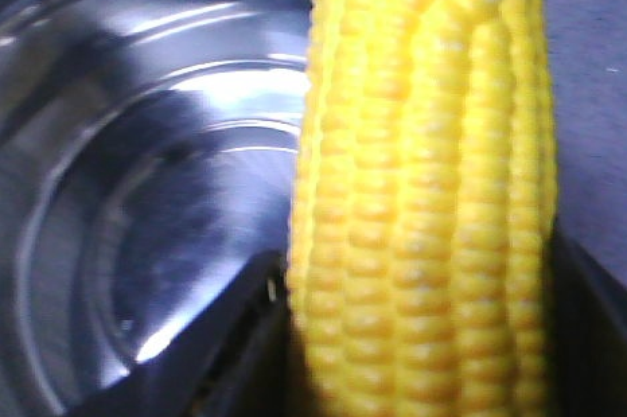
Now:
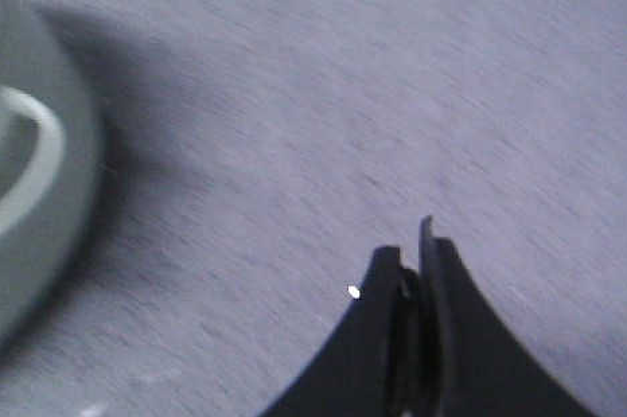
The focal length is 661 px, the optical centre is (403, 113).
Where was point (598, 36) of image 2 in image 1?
out of view
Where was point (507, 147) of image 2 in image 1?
out of view
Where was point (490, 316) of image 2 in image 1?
on the gripper
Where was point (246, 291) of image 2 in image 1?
out of view
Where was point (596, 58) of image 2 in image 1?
out of view
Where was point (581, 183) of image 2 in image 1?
out of view
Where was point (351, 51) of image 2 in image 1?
out of view
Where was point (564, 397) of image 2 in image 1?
on the gripper
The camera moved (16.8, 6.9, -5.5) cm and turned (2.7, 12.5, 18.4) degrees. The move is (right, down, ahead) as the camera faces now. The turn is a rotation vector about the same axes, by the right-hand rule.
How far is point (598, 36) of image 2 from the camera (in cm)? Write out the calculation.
In image 1: out of view, so can't triangulate
Estimated depth ≈ 44.4 cm
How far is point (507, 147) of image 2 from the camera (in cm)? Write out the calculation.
In image 1: out of view, so can't triangulate
Estimated depth ≈ 39.8 cm
